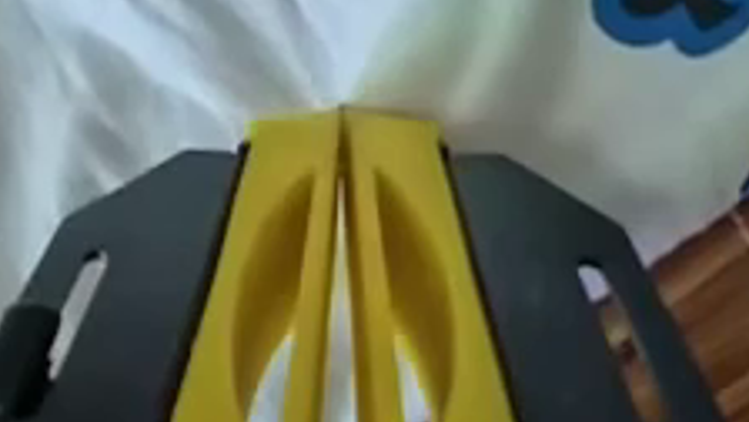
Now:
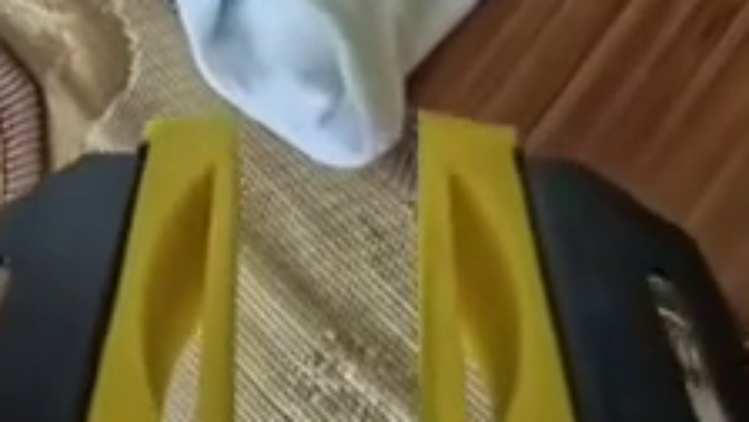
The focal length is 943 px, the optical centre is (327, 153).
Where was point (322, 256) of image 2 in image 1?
out of view
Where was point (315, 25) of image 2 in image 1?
out of view
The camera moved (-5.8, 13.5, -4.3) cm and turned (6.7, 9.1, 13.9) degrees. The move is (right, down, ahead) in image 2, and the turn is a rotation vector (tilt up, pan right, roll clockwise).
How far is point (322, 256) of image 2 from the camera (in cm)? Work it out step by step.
Same point in image 1: out of view, so can't triangulate
Estimated depth ~ 21.4 cm
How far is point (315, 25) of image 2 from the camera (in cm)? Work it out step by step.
Same point in image 1: out of view, so can't triangulate
Estimated depth ~ 20.7 cm
